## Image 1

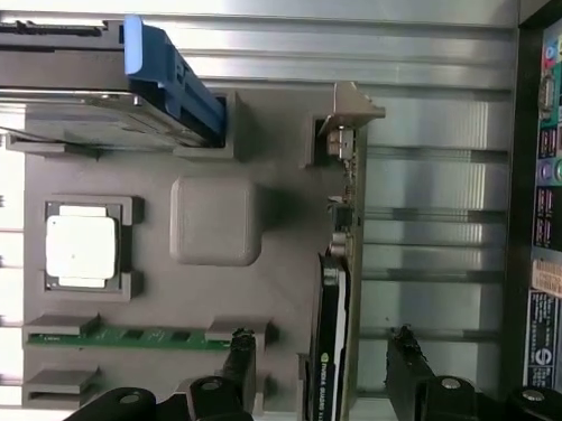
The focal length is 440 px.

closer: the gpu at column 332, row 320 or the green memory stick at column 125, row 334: the gpu
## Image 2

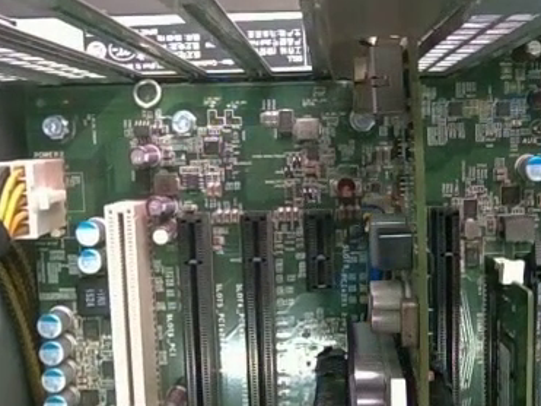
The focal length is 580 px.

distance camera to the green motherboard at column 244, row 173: 19 centimeters
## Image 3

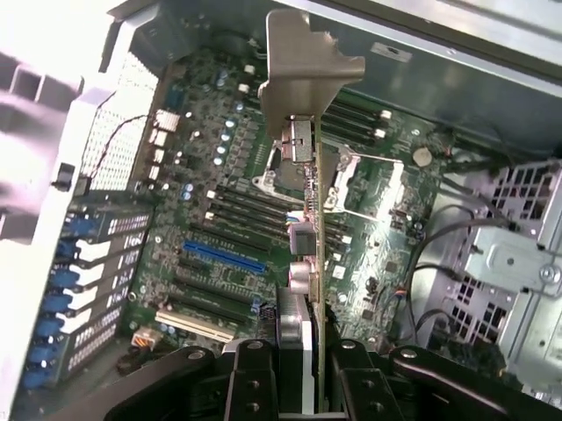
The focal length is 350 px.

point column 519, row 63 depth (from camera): 22 centimeters
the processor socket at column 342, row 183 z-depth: 36 centimeters
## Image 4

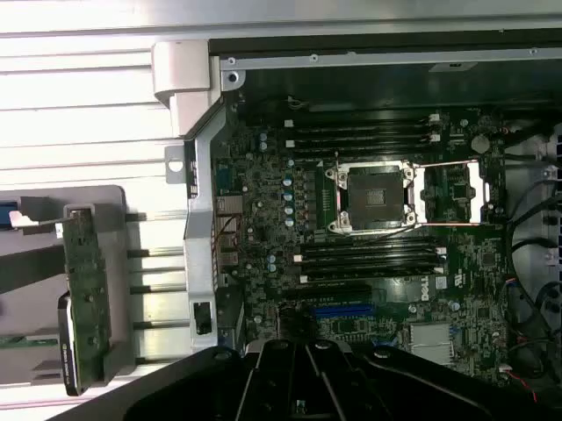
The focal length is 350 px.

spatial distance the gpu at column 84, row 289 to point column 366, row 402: 31 centimeters
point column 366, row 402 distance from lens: 8 centimeters
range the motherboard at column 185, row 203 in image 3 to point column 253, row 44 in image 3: 17 centimeters
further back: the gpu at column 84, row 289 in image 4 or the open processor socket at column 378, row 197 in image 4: the open processor socket
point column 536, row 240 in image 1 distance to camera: 26 centimeters
